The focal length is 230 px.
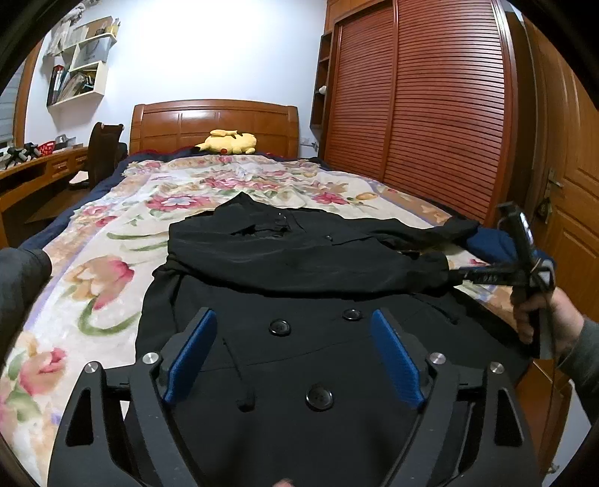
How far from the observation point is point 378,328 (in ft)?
0.335

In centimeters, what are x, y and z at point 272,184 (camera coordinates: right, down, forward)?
(-7.8, -27.3, 89.3)

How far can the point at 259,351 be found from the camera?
207 millimetres

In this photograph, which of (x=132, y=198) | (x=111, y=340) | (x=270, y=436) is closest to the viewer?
(x=270, y=436)

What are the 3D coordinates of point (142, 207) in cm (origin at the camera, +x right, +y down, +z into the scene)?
(-42.3, -13.0, 54.9)

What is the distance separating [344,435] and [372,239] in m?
0.392

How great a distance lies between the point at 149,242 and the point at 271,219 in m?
0.272

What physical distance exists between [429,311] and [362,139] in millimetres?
1251

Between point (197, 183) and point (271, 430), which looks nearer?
point (271, 430)

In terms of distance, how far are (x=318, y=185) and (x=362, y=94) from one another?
31.75 inches

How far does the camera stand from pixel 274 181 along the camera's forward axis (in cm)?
97.1

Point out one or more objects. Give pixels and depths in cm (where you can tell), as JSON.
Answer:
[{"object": "wooden headboard", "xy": [213, 124], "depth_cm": 148.0}, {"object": "floral bedspread", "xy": [94, 285], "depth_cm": 25.5}, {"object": "slatted wardrobe", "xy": [431, 112], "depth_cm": 75.6}, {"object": "desk", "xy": [34, 169]}, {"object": "yellow plush toy", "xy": [230, 142], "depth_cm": 143.5}, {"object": "black coat", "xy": [300, 337], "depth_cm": 22.9}]

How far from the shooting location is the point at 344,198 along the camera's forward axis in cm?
80.7

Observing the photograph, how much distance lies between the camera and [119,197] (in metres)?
0.652

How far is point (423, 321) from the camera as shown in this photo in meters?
0.241

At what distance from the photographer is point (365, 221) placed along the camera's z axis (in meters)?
0.535

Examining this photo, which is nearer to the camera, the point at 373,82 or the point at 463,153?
the point at 463,153

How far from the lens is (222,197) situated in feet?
2.313
